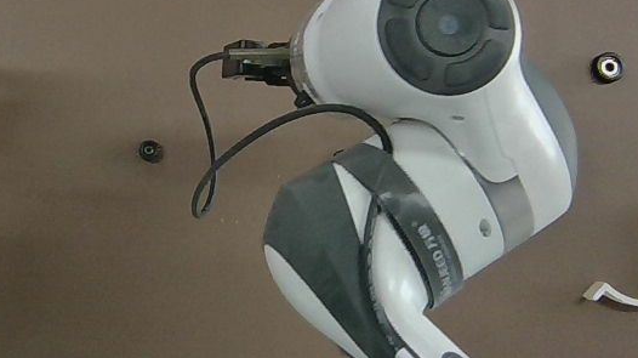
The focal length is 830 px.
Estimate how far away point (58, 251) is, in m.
0.858
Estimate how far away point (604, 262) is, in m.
0.860
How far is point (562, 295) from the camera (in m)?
0.856
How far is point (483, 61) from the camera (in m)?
0.410
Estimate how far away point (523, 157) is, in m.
0.441
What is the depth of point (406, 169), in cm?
44.9
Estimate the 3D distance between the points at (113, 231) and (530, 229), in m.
0.487
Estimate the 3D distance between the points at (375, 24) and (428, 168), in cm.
8.7
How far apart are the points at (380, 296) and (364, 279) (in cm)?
1.2
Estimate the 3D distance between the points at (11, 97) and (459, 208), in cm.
56.1
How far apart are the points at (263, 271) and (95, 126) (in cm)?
23.3
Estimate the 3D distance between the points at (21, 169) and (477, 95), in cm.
56.6
